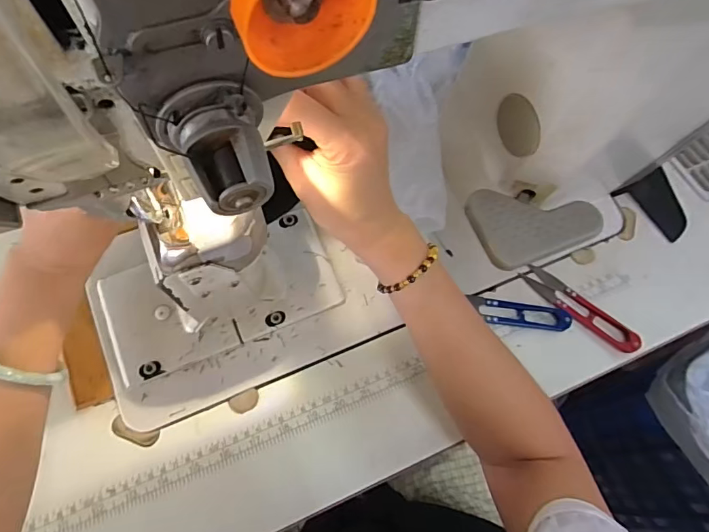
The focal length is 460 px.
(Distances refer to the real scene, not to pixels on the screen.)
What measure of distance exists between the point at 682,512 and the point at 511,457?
0.430 meters

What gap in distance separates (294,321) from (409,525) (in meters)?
0.274

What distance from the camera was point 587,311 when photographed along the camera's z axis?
0.432 meters

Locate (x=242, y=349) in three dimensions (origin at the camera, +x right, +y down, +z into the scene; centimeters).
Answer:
(-9.9, 7.4, 40.7)

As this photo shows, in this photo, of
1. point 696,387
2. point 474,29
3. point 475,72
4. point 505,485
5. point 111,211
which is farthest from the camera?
point 696,387

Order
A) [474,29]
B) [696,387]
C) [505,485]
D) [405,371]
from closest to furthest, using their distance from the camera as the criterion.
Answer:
[474,29] → [505,485] → [405,371] → [696,387]

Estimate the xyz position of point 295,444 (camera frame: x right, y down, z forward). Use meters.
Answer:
(-0.049, 0.147, 0.380)

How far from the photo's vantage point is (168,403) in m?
0.389

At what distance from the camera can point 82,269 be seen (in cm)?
28.2

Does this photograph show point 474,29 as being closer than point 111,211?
Yes

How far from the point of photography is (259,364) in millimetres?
404

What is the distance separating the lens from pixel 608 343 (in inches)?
16.28

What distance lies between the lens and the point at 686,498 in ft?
1.855

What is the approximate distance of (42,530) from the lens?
0.346 m

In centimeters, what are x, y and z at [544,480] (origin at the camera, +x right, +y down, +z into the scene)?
(13.0, 14.7, 31.4)

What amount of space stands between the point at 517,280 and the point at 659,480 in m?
0.393

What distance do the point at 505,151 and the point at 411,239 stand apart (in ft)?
0.418

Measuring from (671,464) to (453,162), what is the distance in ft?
1.575

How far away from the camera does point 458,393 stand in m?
0.336

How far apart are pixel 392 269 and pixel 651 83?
0.185 metres

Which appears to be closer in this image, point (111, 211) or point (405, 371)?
point (111, 211)

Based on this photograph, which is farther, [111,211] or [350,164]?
[350,164]

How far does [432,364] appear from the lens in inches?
13.37
